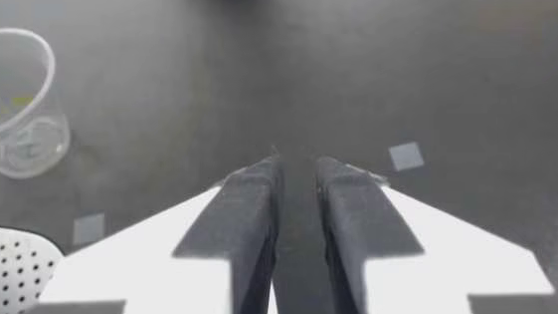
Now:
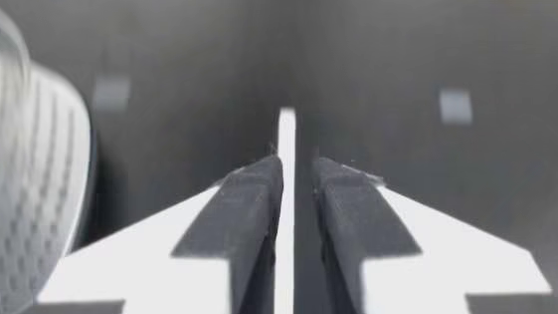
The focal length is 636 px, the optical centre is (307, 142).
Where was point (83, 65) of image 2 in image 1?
[56, 196]
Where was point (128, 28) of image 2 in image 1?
[91, 150]
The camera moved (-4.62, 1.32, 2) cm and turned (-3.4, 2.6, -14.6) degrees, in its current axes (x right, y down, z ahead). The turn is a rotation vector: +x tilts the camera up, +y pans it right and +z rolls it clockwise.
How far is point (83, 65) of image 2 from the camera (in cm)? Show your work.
Match in image 1: (56, 196)
Lens distortion: small
With the camera's turn undone = (56, 196) rotated by (3.4, -2.6, 14.6) degrees = (22, 89)
Disparity in x = 22 - 83 = -61 px
Pixels from centre = 22 - 307 = -285 px
Depth = (focal length * move right - pixels from centre * move ahead) / disparity = (636 * (-4.62) - (-285) * 2) / (-61) = (-2938.32 - (-570)) / (-61) = -2368.32 / (-61) = 38.8 cm
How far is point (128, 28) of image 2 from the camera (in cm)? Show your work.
Match in image 1: (91, 150)
Lens distortion: small
With the camera's turn undone = (91, 150) rotated by (3.4, -2.6, 14.6) degrees = (68, 53)
Disparity in x = 68 - 128 = -60 px
Pixels from centre = 68 - 307 = -239 px
Depth = (focal length * move right - pixels from centre * move ahead) / disparity = (636 * (-4.62) - (-239) * 2) / (-60) = (-2938.32 - (-478)) / (-60) = -2460.32 / (-60) = 41.0 cm
